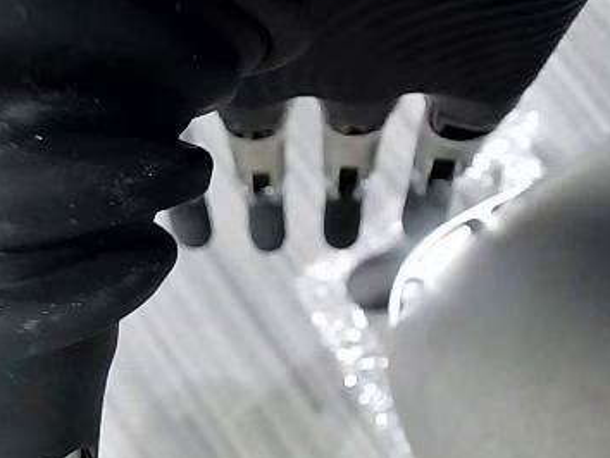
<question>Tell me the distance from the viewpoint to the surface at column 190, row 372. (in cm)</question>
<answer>Approximately 60.7 cm</answer>
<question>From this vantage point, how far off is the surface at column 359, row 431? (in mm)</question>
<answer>Approximately 586 mm</answer>
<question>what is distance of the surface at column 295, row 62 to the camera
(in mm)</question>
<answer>Approximately 89 mm</answer>
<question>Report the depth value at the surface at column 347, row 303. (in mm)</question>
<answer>Approximately 604 mm</answer>
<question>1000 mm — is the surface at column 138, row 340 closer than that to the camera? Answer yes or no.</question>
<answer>Yes</answer>
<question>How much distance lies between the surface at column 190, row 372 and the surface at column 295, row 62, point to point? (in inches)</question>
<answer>Approximately 22.5 in</answer>
